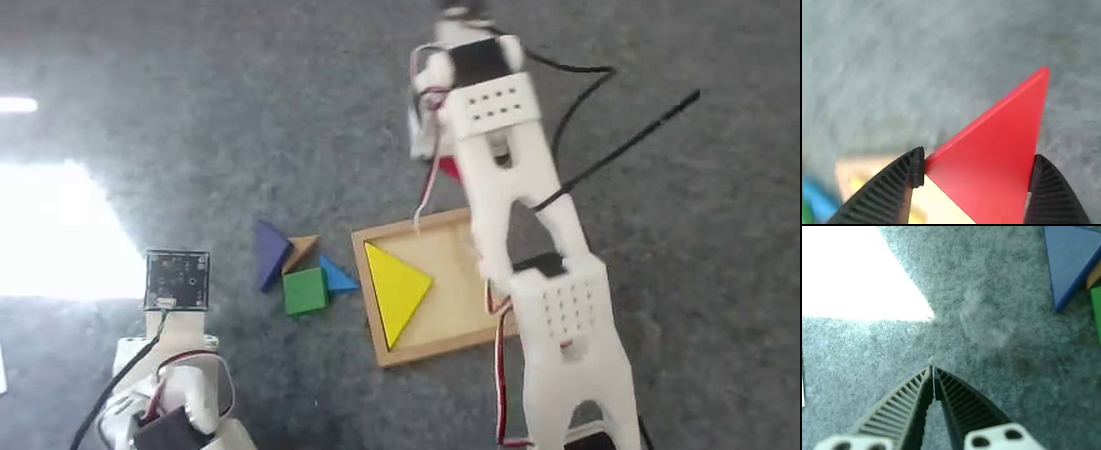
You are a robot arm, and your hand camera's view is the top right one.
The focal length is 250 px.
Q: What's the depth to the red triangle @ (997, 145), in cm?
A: Its depth is about 11.0 cm.
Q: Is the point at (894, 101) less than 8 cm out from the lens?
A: Nope
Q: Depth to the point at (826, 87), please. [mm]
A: Somewhere near 183 mm.
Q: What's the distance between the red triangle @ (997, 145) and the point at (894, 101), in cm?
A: Approximately 9.8 cm.
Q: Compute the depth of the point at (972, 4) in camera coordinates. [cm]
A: Maybe 16.3 cm.
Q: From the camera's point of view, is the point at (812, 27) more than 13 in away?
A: Nope
